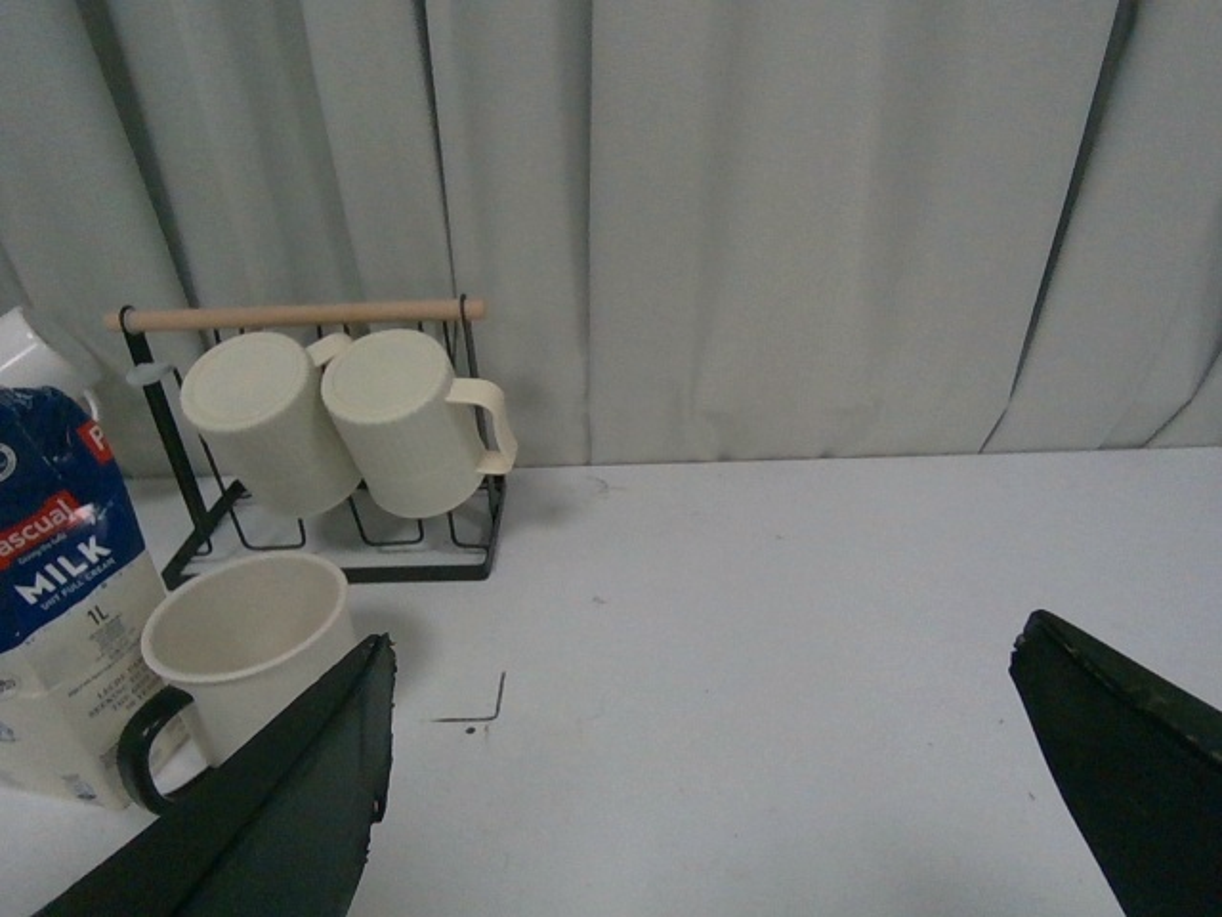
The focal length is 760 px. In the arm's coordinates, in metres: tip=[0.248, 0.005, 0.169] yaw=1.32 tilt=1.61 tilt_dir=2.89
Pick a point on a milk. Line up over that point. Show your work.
Milk: at (67, 612)
Going straight down, the gripper lands: below the picture
Gap right in the picture ≈ -0.247 m
Gap up in the picture ≈ 0.178 m
Picture right, in the arm's axes = (cos(yaw), sin(yaw)) = (cos(1.32), sin(1.32)) = (0.248, 0.969)
Picture up, in the arm's axes = (-sin(yaw), cos(yaw)) = (-0.969, 0.248)
Move = gap right * picture right + gap up * picture up = -0.247 * (0.248, 0.969) + 0.178 * (-0.969, 0.248) = (-0.234, -0.195) m
Target = tip + move = (0.248, 0.005) + (-0.234, -0.195) = (0.014, -0.190) m
Distance to move = sqrt((-0.234)^2 + (-0.195)^2) = 0.305 m
Lined up before the move (within 0.02 m)? 0.305 >= 0.02, so no
